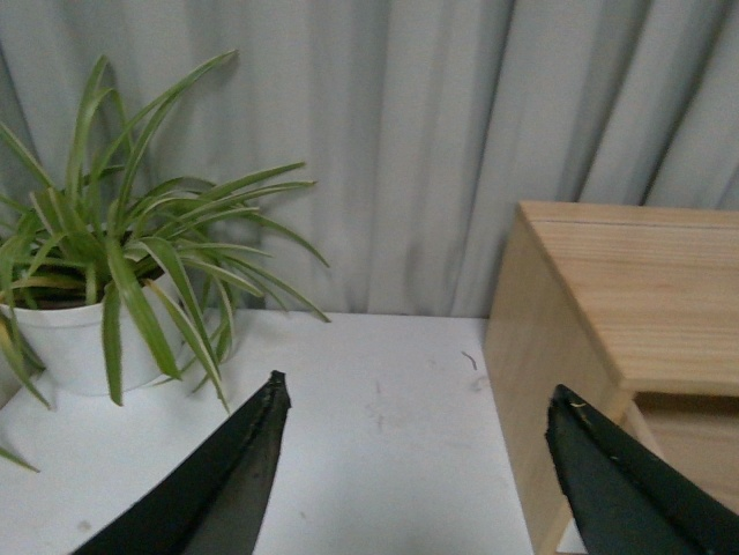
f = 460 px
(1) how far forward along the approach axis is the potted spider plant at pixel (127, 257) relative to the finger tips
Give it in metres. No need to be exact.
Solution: 0.29
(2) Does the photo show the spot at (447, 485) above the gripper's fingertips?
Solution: no
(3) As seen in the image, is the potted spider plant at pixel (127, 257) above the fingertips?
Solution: yes
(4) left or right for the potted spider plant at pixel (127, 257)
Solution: left
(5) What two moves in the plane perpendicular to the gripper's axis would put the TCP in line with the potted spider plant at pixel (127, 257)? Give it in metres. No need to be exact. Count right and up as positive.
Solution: [-0.22, -0.12]
